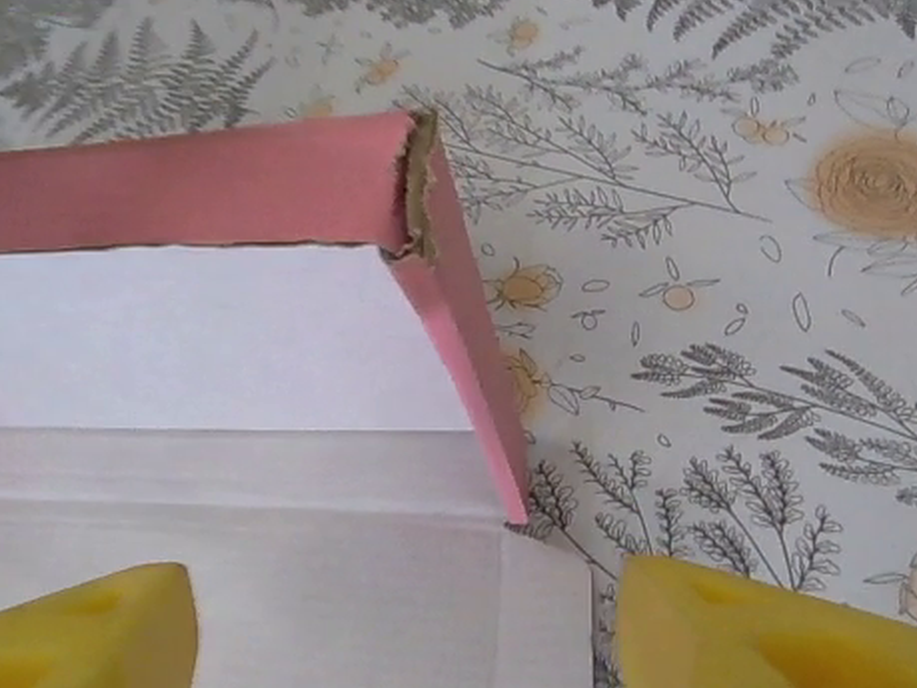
How long is a straight line from the fingertips to the paper box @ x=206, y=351? A rough figure will do. Answer: 120 millimeters
